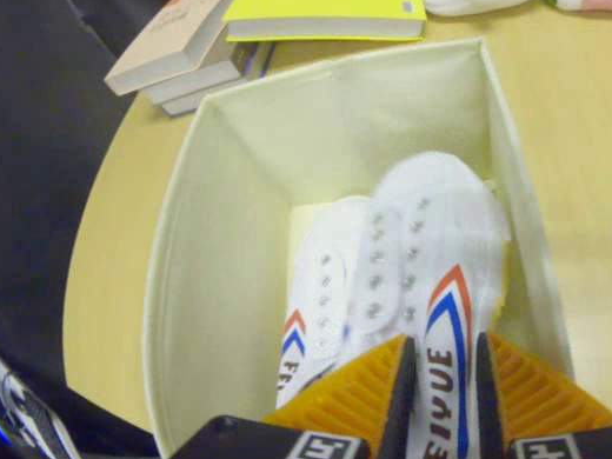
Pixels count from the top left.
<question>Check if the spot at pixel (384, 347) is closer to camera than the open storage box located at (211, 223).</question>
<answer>yes</answer>
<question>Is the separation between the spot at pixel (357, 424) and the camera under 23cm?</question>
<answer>yes</answer>
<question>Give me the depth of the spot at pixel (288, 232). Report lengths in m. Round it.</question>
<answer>0.35m</answer>
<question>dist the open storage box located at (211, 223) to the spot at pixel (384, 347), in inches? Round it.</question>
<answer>6in</answer>
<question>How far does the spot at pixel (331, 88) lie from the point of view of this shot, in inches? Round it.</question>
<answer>9in</answer>
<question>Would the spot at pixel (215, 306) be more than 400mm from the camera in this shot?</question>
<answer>no</answer>
